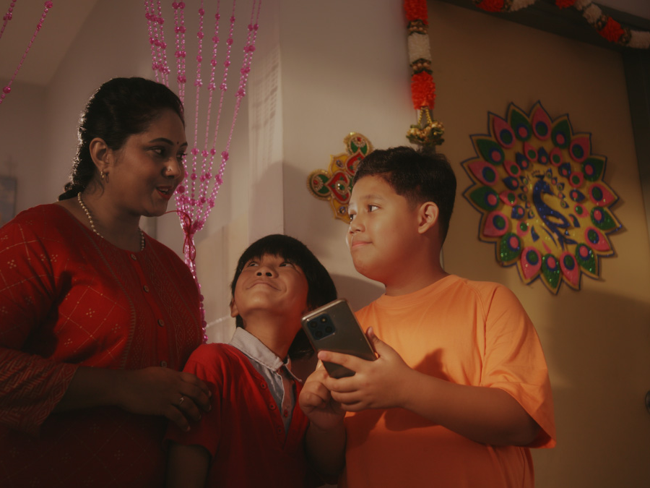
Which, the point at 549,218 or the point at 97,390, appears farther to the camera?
the point at 549,218

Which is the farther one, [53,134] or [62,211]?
[53,134]

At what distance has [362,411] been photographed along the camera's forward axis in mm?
1232

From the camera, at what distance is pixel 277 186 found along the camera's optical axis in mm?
1590

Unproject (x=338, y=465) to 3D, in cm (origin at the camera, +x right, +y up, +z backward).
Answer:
(3, -44, -122)

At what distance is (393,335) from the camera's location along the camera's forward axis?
1.24 meters

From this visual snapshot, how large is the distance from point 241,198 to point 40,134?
2540mm

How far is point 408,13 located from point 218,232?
936mm

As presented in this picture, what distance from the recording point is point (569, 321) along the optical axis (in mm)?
2087

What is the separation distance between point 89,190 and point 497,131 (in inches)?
56.2

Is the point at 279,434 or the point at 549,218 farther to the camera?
the point at 549,218

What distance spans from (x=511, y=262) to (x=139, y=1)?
1.90m

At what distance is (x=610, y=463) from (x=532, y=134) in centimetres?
116

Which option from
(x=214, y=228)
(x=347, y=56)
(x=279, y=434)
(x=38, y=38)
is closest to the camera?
(x=279, y=434)

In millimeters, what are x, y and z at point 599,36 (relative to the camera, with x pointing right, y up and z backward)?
(1091, 825, -2415)

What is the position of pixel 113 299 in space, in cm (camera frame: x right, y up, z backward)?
(-37, -10, -107)

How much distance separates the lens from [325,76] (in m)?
1.72

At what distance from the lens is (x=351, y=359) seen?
99 centimetres

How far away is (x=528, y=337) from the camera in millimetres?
1116

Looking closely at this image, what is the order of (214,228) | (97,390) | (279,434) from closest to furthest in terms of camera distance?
(97,390)
(279,434)
(214,228)

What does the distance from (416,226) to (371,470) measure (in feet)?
1.60

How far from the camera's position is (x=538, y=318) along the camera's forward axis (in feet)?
6.61

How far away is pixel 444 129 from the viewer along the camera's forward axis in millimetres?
1929
